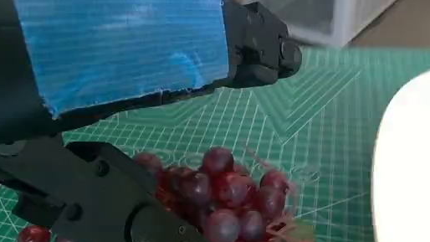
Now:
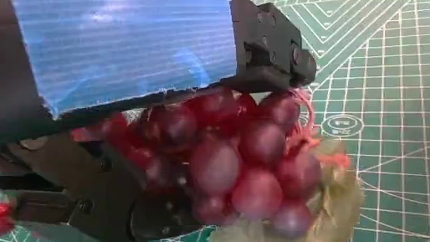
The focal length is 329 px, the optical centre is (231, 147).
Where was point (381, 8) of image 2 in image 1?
[333, 82]
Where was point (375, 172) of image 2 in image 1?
[327, 210]
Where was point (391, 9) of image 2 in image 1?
[340, 84]
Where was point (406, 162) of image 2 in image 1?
[349, 203]
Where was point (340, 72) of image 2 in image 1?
[303, 131]
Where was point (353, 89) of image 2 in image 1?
[312, 145]
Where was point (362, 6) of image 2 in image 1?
[319, 78]
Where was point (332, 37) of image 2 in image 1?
[297, 101]
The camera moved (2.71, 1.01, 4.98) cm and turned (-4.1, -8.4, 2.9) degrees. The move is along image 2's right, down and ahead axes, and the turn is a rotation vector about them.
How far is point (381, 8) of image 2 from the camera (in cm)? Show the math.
Same point in image 1: (333, 82)
Lens distortion: small
Corrected for the turn = (333, 82) rotated by (4.1, 8.4, -2.9) degrees = (387, 46)
Parallax in y = 46 − 8 = 38 px
Pixels from centre = 46 − 147 = -101 px
Depth = (focal length × move down − pixels from centre × move ahead) ÷ parallax = (329 × 1.01 − (-101) × 4.98) ÷ 38 = (332.29 − (-502.98)) ÷ 38 = 835.27 ÷ 38 = 22.0 cm
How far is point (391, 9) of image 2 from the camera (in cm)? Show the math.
Same point in image 1: (340, 84)
Lens distortion: small
Corrected for the turn = (340, 84) rotated by (4.1, 8.4, -2.9) degrees = (395, 47)
Parallax in y = 47 − 9 = 38 px
Pixels from centre = 47 − 147 = -100 px
Depth = (focal length × move down − pixels from centre × move ahead) ÷ parallax = (329 × 1.01 − (-100) × 4.98) ÷ 38 = (332.29 − (-498)) ÷ 38 = 830.29 ÷ 38 = 21.8 cm
